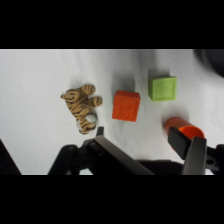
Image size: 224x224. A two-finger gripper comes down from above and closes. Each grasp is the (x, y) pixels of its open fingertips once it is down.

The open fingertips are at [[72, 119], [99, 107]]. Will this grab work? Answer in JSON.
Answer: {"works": true}

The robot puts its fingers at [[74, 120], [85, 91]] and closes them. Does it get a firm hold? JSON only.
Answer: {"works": false, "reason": "slips"}

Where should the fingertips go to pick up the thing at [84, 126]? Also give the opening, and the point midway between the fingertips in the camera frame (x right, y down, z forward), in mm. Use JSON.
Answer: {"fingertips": [[63, 103], [95, 110]], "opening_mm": 90, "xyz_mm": [-89, -18, 327]}

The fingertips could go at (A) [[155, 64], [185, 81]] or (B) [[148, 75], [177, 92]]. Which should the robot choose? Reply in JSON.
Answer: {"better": "B", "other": "slips"}

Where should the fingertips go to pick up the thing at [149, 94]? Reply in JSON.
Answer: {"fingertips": [[143, 90], [177, 87]]}

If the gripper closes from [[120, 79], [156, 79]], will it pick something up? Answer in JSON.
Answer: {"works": false, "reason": "misses"}

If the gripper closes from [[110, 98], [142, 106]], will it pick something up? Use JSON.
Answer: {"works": true}

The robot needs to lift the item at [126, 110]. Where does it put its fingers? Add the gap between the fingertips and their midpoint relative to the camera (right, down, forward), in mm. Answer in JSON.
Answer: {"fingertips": [[110, 102], [141, 107]], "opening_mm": 85, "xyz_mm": [36, -23, 326]}

